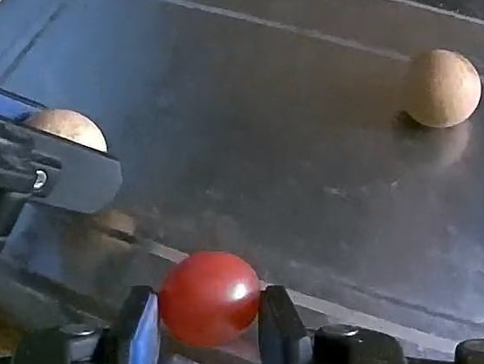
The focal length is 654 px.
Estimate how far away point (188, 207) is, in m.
0.213
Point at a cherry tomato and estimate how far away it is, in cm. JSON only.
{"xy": [208, 298], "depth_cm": 14.0}
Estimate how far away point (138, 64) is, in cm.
25.6
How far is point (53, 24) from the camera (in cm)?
27.6
